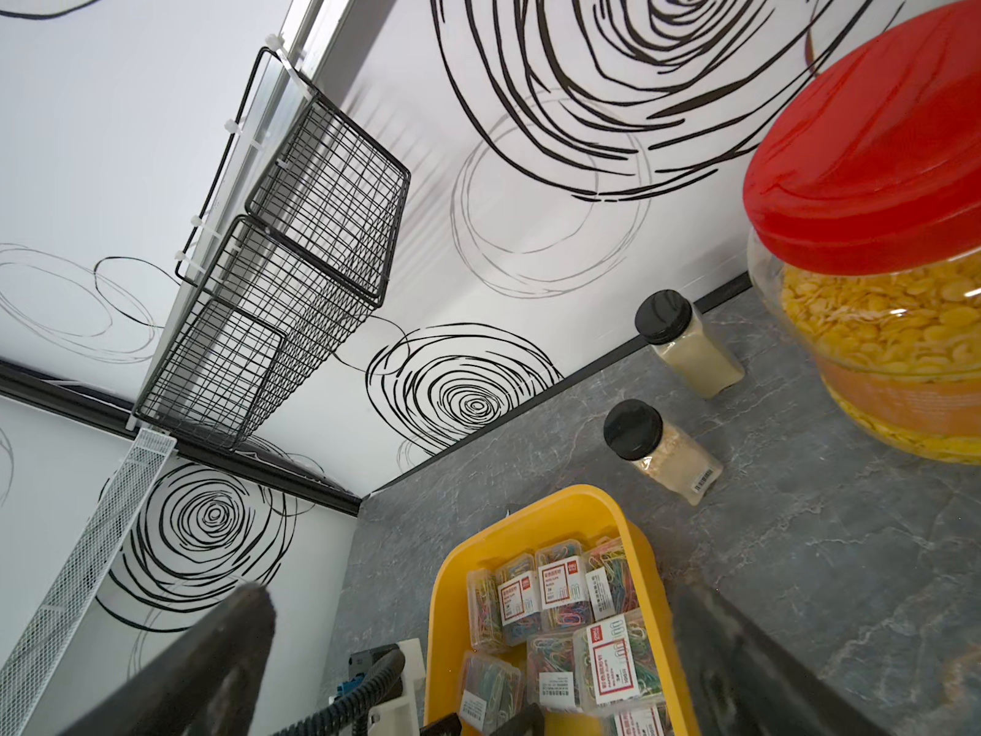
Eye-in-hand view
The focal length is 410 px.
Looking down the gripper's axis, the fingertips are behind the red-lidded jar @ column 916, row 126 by 4.4 inches.
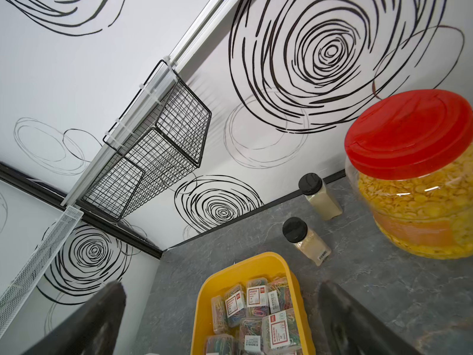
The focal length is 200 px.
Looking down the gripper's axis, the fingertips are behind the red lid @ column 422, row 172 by 4.7 inches.
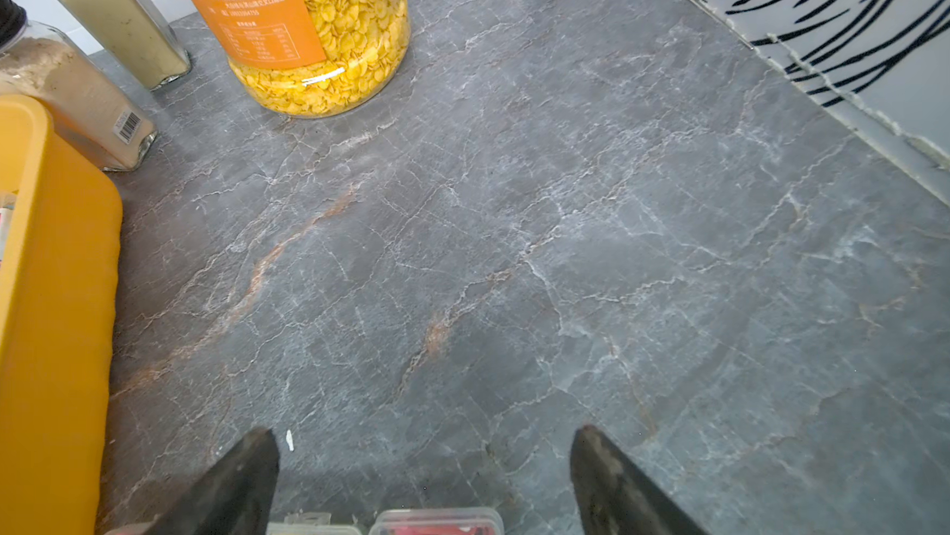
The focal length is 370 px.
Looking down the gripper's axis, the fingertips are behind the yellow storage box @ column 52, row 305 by 2.9 inches.
